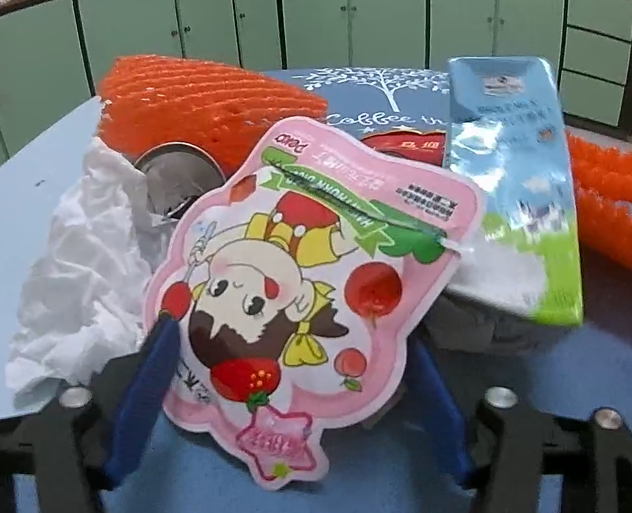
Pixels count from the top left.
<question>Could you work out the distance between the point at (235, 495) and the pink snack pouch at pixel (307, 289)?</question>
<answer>Just about 6.5 cm.</answer>
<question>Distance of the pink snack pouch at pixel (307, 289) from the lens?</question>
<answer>The pink snack pouch at pixel (307, 289) sits about 10.5 cm away.</answer>
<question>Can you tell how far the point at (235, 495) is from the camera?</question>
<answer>Estimated at 10.0 cm.</answer>
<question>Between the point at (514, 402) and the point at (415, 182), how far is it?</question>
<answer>About 6.5 cm.</answer>
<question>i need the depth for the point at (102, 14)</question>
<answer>The depth is 119.2 cm.</answer>
